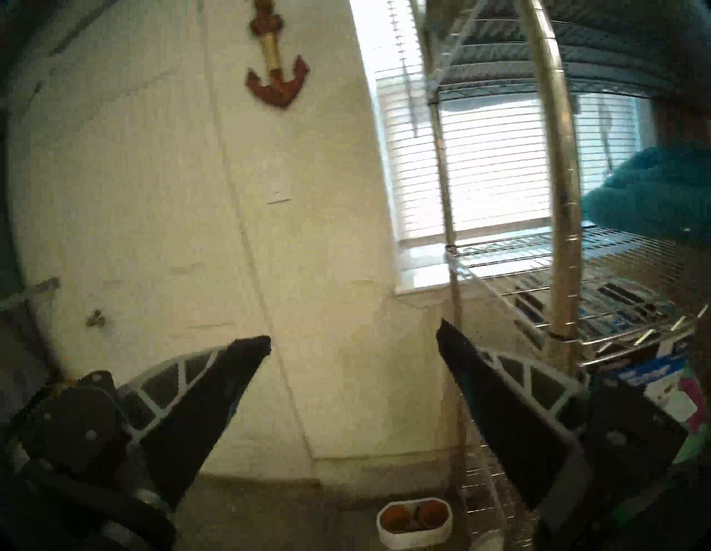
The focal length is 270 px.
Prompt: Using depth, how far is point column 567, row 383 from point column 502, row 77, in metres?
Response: 0.629

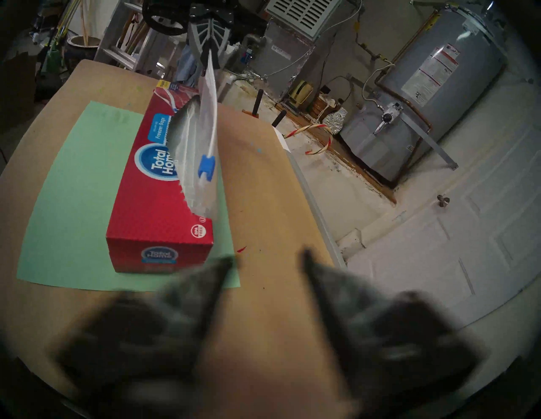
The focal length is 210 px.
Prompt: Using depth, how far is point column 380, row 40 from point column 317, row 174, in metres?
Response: 1.264

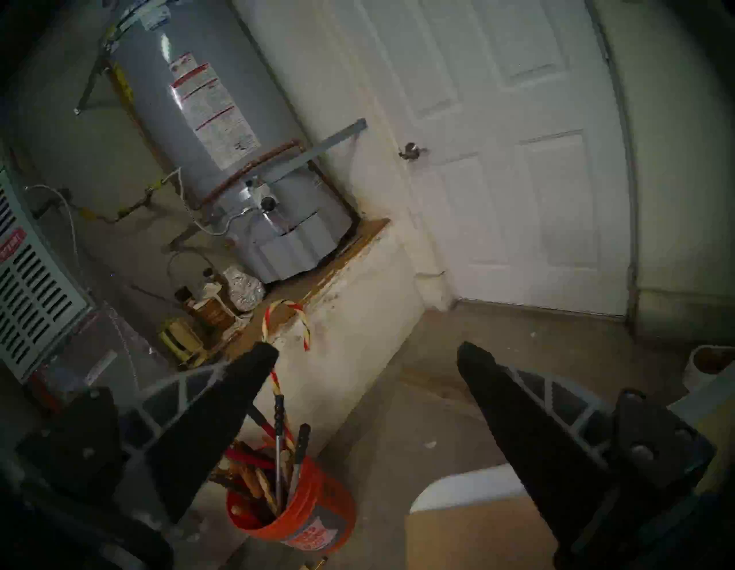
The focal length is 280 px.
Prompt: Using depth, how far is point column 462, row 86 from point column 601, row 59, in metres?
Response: 0.438

